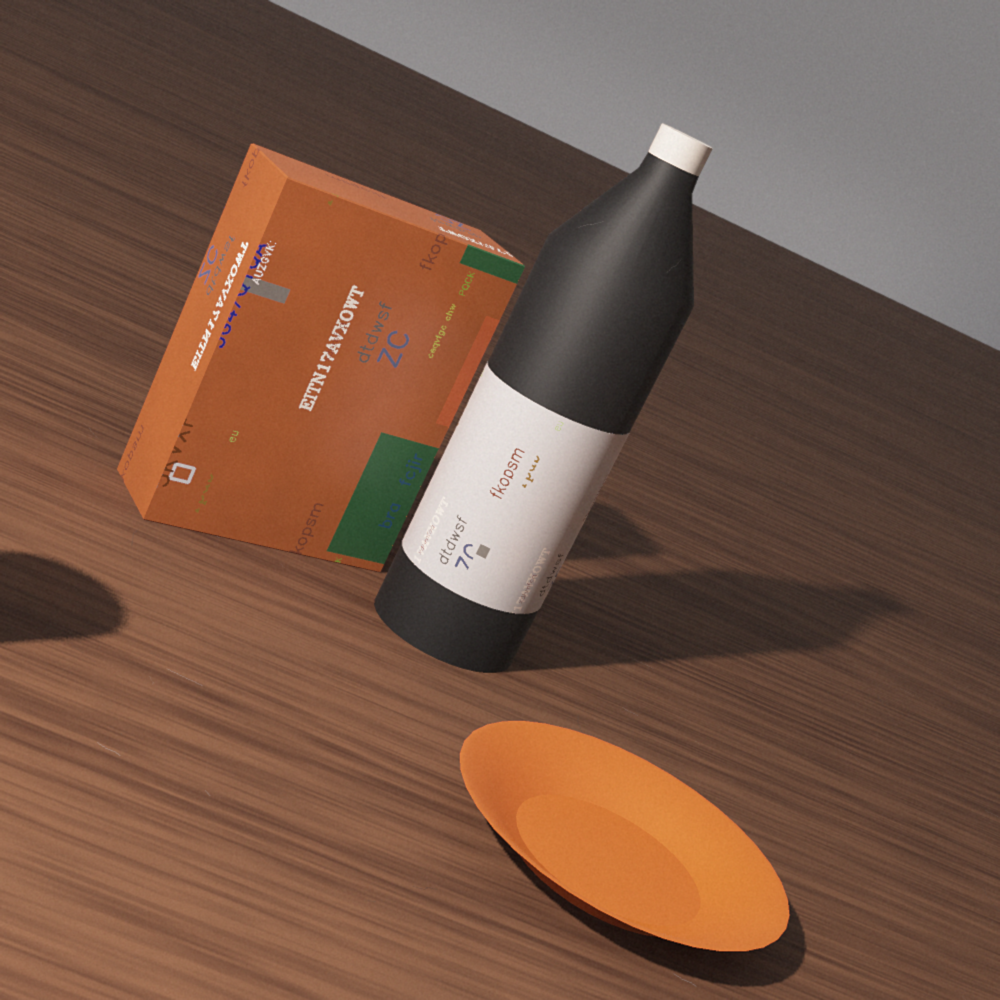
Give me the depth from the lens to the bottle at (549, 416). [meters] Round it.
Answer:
approximately 0.8 m
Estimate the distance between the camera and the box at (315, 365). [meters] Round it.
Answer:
approximately 0.9 m
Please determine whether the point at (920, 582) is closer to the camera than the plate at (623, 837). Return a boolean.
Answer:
false
